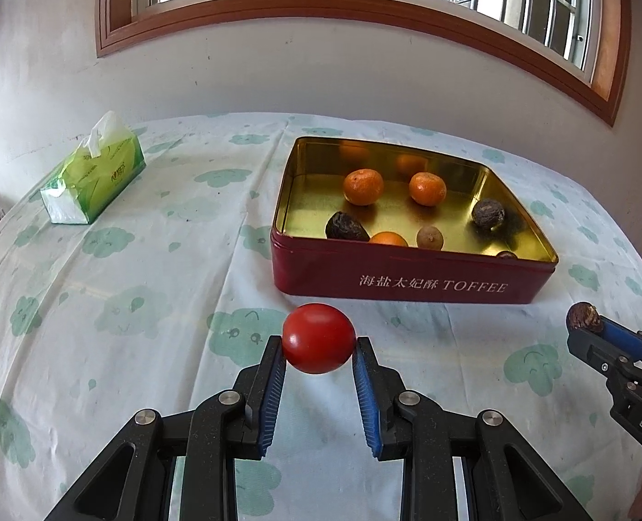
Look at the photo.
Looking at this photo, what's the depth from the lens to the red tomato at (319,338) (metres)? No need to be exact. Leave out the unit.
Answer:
0.11
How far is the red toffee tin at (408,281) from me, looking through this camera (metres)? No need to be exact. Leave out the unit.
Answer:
0.19
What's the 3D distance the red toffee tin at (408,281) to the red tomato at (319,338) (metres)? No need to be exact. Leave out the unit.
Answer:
0.10
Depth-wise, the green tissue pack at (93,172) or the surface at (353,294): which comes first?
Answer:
surface at (353,294)
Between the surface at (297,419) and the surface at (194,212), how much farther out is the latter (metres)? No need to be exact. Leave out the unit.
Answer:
0.12
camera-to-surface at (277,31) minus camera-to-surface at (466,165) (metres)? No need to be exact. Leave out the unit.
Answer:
0.17
